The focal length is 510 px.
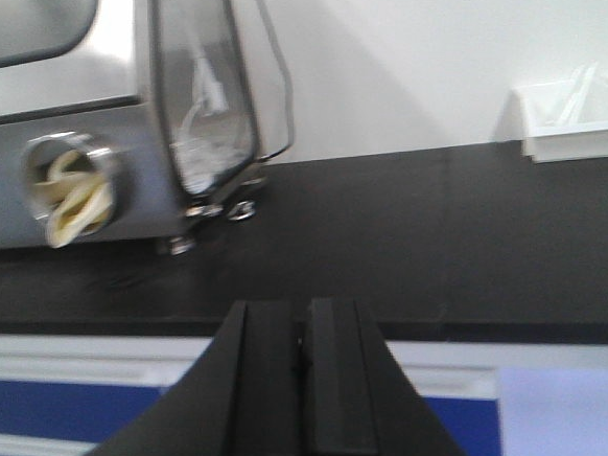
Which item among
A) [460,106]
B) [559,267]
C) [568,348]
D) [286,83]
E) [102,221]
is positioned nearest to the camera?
[568,348]

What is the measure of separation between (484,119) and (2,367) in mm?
993

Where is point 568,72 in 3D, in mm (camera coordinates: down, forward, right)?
(-315, 1046, 536)

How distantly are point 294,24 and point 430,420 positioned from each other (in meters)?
1.162

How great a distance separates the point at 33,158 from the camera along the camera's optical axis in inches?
29.32

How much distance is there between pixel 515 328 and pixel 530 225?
0.235 metres

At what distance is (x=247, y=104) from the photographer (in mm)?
1078

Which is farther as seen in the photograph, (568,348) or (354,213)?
(354,213)

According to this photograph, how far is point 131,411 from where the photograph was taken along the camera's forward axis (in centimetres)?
69.7

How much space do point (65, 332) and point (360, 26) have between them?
0.837 meters

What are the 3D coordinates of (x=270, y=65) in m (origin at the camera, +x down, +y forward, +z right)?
(-0.377, 1.184, -0.079)

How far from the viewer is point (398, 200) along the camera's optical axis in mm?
857

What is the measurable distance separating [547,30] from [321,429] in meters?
1.143

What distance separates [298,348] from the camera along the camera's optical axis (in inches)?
4.06

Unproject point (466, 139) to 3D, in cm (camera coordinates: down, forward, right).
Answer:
(-19.5, 113.9, 35.8)

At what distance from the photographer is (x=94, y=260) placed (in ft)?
2.674

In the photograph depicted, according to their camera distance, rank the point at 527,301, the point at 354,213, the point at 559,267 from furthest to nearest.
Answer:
the point at 354,213 → the point at 559,267 → the point at 527,301

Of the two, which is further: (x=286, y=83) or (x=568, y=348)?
(x=286, y=83)

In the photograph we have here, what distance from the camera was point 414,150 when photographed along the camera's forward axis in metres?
1.174

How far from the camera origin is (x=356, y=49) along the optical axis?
1123mm

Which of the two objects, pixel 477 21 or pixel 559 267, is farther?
pixel 477 21

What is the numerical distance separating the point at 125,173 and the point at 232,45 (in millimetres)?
429

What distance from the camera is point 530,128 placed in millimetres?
884
